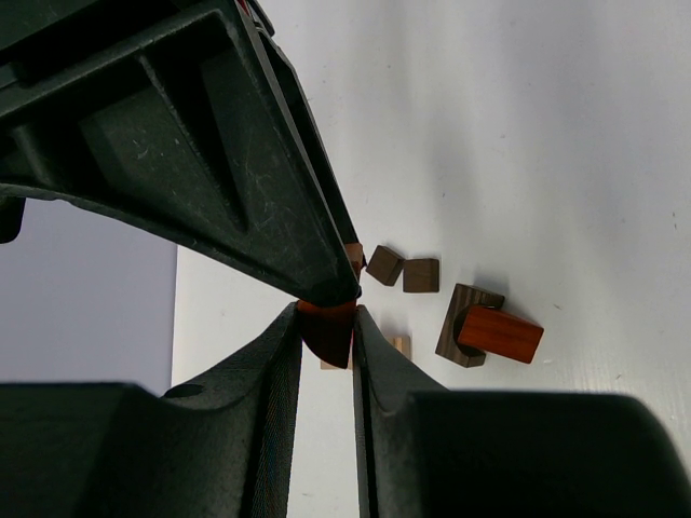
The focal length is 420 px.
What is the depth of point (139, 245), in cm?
66.9
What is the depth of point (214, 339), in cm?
60.9
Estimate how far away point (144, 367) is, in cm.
64.8
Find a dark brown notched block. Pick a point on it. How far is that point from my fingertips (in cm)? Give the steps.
Where the fingertips would meet: pixel (327, 312), depth ≈ 14.9 cm
Dark brown notched block: pixel (384, 267), depth ≈ 40.3 cm
Ahead = object depth - fingertip depth = 40.3 - 14.9 = 25.4 cm
Right of the fingertips ≈ 4.5 cm
Down from the fingertips ≈ -1.3 cm
Distance = √(ahead² + right² + down²) = √(25.4² + 4.5² + (-1.3)²) = 25.8 cm
